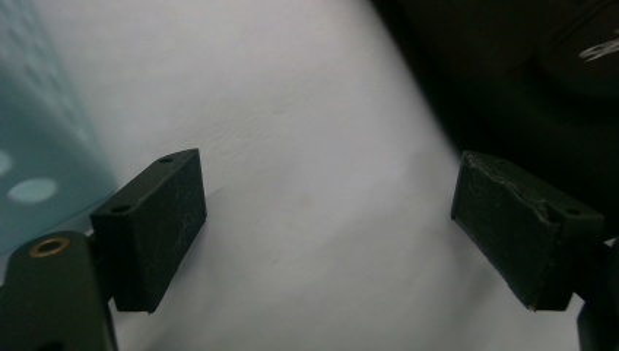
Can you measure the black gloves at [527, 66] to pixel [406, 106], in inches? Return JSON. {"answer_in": 1.7}
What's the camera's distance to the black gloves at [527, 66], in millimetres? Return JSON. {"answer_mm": 109}
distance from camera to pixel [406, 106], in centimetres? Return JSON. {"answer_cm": 13.2}
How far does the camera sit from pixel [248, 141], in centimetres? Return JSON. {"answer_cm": 11.9}
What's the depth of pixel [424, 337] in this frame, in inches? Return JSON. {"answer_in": 3.6}
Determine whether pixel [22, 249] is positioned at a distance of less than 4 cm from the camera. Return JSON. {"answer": false}
